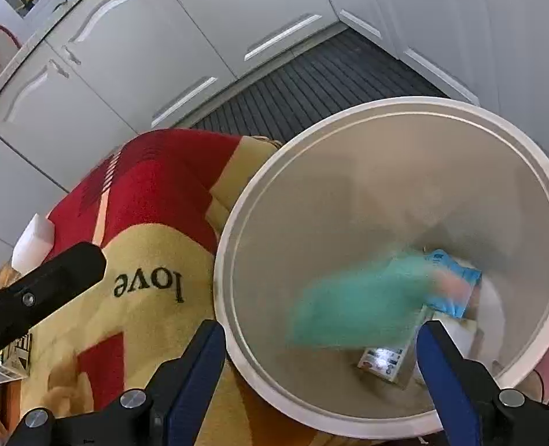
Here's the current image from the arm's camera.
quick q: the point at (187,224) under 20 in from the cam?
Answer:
yes
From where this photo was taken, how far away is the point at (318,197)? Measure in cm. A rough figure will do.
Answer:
It's about 35 cm away.
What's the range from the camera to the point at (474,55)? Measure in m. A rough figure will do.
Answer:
Estimated at 0.54 m.
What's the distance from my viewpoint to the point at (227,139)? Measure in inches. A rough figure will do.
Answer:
Roughly 17 in.
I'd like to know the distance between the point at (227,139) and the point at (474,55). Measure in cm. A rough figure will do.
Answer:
Straight line: 49 cm.
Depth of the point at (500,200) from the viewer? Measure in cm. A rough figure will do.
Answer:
27 cm or so.
